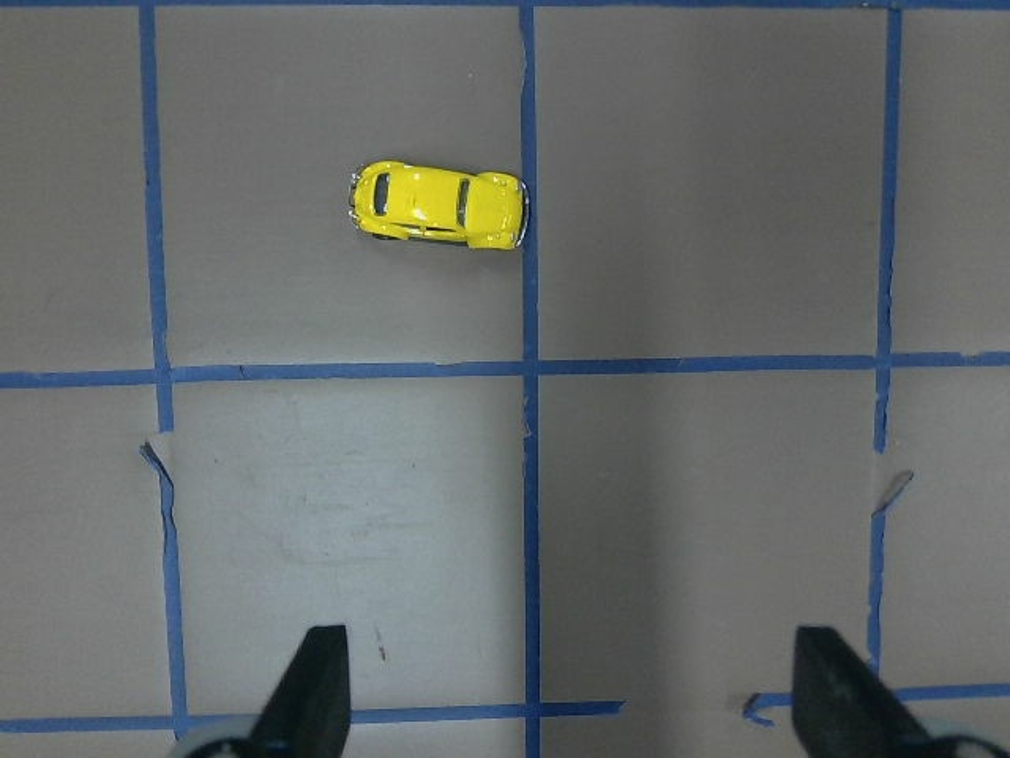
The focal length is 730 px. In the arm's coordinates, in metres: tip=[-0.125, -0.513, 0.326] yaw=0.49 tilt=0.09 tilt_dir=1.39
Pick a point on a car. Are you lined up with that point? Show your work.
Car: pixel (437, 207)
Where the gripper would land: (505, 444)
Error right in the picture ~ -0.039 m
Error up in the picture ~ 0.151 m
Picture right, in the arm's axes = (cos(yaw), sin(yaw)) = (cos(0.49), sin(0.49)) = (0.882, 0.471)
Picture up, in the arm's axes = (-sin(yaw), cos(yaw)) = (-0.471, 0.882)
Move = error right * picture right + error up * picture up = -0.039 * (0.882, 0.471) + 0.151 * (-0.471, 0.882) = (-0.106, 0.115) m
Goal = tip + move = (-0.125, -0.513) + (-0.106, 0.115) = (-0.231, -0.398) m
Length of the move = sqrt((-0.106)**2 + 0.115**2) = 0.156 m
Lined up (within 0.02 m)? 0.156 >= 0.02, so no
